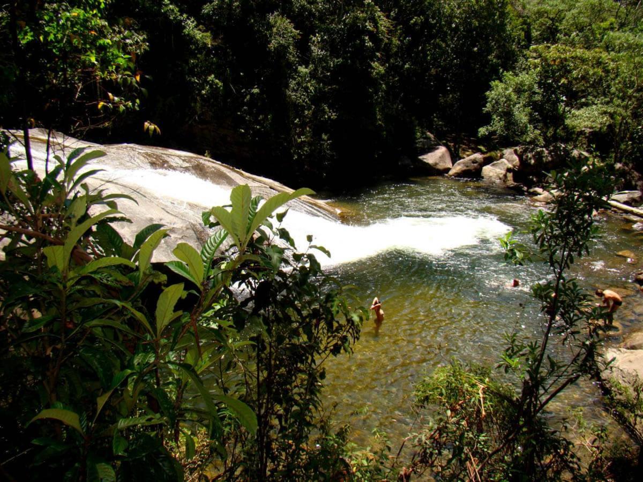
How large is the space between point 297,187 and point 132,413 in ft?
48.2

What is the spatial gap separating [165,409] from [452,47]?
2605 cm

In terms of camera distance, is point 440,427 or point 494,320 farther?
point 494,320

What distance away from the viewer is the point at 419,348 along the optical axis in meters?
6.18

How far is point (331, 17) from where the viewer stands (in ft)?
60.6

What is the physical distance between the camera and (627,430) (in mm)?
4414

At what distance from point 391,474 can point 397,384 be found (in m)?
2.35

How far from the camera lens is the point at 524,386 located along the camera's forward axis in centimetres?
283

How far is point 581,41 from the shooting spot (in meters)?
19.9

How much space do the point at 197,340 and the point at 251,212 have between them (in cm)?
46

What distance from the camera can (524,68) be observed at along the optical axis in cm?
2238

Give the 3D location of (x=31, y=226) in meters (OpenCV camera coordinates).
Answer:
(-1.15, -0.06, 1.60)

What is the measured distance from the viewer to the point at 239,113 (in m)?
15.8

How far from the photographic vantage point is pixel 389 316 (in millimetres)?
7168

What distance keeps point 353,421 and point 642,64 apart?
1994 centimetres

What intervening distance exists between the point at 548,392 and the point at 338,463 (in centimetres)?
378

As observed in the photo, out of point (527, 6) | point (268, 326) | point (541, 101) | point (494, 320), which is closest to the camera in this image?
point (268, 326)

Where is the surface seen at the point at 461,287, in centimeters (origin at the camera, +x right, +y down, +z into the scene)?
(292, 97, 836)

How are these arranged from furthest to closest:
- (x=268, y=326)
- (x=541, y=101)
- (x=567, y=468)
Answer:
(x=541, y=101) > (x=567, y=468) > (x=268, y=326)

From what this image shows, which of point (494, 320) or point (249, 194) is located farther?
point (494, 320)

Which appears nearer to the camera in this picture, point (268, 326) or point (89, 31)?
point (268, 326)

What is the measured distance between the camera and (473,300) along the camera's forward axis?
782cm

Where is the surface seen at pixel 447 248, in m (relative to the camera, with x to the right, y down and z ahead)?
(3.31, 0.19, 10.52)
